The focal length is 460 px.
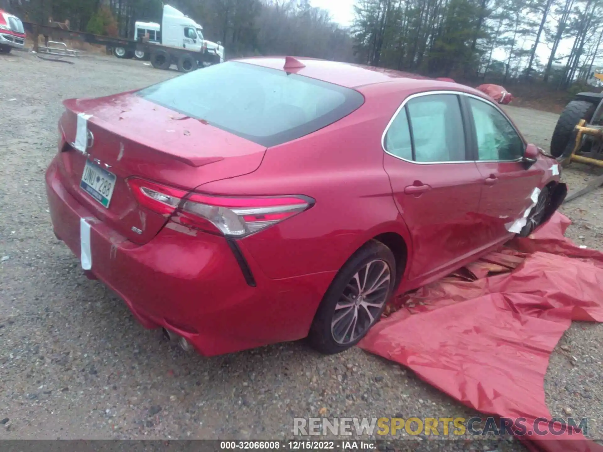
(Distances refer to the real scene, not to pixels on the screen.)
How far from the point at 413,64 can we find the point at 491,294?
155ft

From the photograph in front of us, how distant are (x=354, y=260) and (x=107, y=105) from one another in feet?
5.42

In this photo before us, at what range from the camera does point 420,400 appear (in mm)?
2533

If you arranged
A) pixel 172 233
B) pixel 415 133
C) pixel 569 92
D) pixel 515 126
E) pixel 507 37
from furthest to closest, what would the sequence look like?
pixel 507 37 → pixel 569 92 → pixel 515 126 → pixel 415 133 → pixel 172 233

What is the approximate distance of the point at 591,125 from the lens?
8758mm

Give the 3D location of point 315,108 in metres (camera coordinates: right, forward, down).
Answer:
(0.08, 2.49, -0.63)

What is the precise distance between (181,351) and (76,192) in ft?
3.42

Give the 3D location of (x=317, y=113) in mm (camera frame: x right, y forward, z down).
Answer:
(87, 2445, -597)

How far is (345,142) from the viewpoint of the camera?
2.36 meters

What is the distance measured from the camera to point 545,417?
2.37 meters

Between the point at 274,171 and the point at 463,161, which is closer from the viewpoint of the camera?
the point at 274,171

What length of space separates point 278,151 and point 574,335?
2614 mm

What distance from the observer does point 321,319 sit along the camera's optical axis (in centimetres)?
246

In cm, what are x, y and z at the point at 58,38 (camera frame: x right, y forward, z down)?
(-1297, 2461, -1000)

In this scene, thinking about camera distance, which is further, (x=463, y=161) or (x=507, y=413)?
(x=463, y=161)

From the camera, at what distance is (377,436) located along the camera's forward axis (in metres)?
2.29

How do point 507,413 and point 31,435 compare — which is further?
point 507,413

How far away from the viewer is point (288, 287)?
2145 millimetres

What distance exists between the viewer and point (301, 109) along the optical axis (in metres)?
2.51

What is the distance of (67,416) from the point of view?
6.93 ft

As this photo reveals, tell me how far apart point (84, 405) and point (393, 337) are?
68.7 inches

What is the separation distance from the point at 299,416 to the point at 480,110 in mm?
2583

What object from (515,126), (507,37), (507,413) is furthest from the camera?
(507,37)
